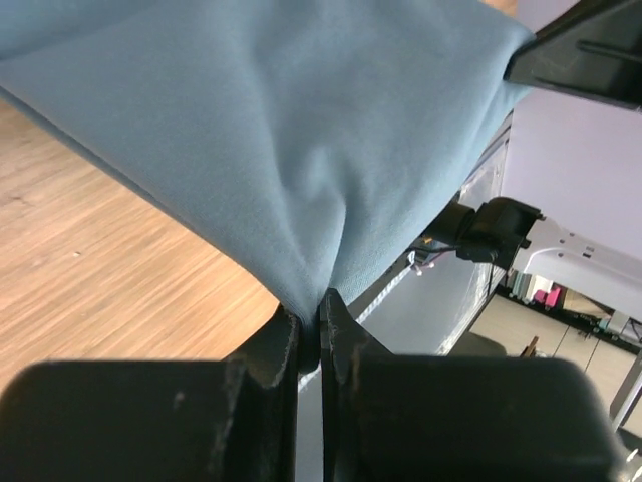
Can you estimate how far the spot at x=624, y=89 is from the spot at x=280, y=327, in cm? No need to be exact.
Approximately 23 centimeters.
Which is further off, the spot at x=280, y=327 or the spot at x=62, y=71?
The spot at x=62, y=71.
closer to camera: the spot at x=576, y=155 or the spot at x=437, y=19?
The spot at x=437, y=19.
